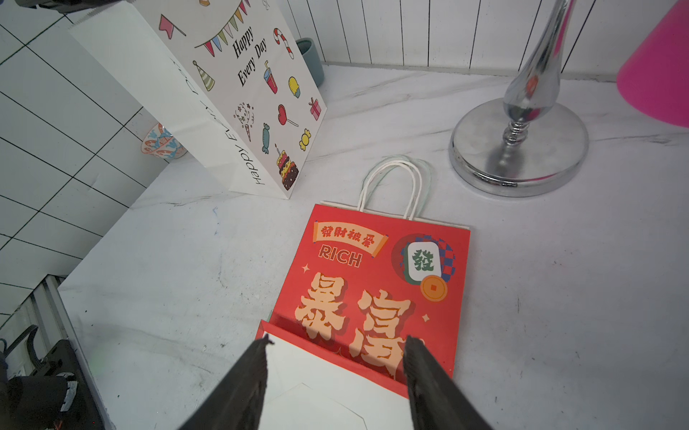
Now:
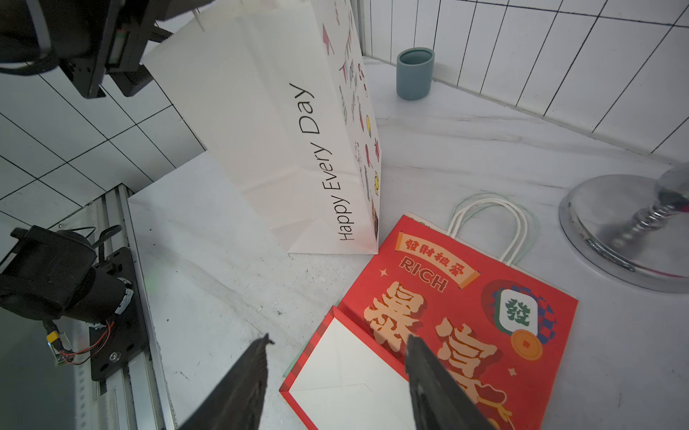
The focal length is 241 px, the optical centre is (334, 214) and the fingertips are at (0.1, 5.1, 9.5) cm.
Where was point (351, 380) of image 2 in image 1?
[293, 384]
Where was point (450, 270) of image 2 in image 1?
[363, 243]
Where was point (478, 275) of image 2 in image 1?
[386, 238]
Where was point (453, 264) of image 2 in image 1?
[365, 237]
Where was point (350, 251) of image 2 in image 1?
[277, 259]
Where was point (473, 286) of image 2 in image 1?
[384, 251]
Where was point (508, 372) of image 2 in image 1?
[422, 319]
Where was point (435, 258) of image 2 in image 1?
[348, 236]
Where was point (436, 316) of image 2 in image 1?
[357, 292]
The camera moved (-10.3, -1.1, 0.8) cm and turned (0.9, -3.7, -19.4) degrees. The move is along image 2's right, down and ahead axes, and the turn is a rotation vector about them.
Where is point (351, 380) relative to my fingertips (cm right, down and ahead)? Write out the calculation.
In image 1: (293, 384)
Lens distortion: small
Corrected for the turn = (293, 384) rotated by (-0.9, 3.7, 19.4) degrees = (254, 366)
Disparity in x = 254 - 351 = -97 px
Pixels from centre = 254 - 334 = -80 px
Depth = (focal length * move right - pixels from centre * move ahead) / disparity = (241 * (-10.3) - (-80) * 0.8) / (-97) = (-2482.3 - (-64)) / (-97) = -2418.3 / (-97) = 24.9 cm
Right of the camera ≈ 1.8 cm
Down from the camera ≈ 16.0 cm
Offset = (right, down, depth) - fingertips = (1.8, 16.0, 24.9) - (0.1, 5.1, 9.5) = (1.7, 10.9, 15.4) cm
Would the fingertips close on that exact spot? no
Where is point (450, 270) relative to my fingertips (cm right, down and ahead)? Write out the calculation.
In image 1: (363, 243)
Lens distortion: small
Corrected for the turn = (363, 243) rotated by (-0.9, 3.7, 19.4) degrees = (367, 258)
Disparity in x = 367 - 450 = -83 px
Pixels from centre = 367 - 334 = 33 px
Depth = (focal length * move right - pixels from centre * move ahead) / disparity = (241 * (-10.3) - 33 * 0.8) / (-83) = (-2482.3 - 26.4) / (-83) = -2508.7 / (-83) = 30.2 cm
Right of the camera ≈ 14.5 cm
Down from the camera ≈ 6.5 cm
Offset = (right, down, depth) - fingertips = (14.5, 6.5, 30.2) - (0.1, 5.1, 9.5) = (14.4, 1.4, 20.7) cm
Would the fingertips close on that exact spot? no
